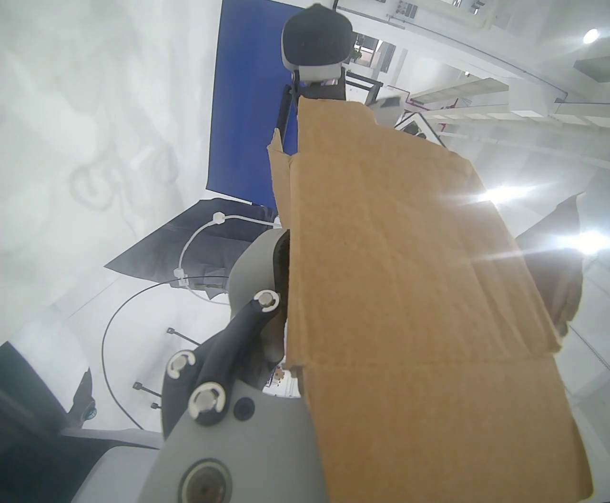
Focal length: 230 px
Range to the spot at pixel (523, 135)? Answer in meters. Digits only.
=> 4.76
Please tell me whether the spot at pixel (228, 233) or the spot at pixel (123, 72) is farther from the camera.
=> spot at pixel (228, 233)
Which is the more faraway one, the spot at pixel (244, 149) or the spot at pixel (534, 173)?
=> spot at pixel (534, 173)
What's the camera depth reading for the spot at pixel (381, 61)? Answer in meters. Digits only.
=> 5.70
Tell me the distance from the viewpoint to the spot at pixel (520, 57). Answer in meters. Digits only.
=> 4.08
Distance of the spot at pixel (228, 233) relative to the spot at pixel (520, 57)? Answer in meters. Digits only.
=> 7.02
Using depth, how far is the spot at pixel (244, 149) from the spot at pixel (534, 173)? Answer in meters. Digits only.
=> 6.73
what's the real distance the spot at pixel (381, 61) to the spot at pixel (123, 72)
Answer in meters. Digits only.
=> 7.64
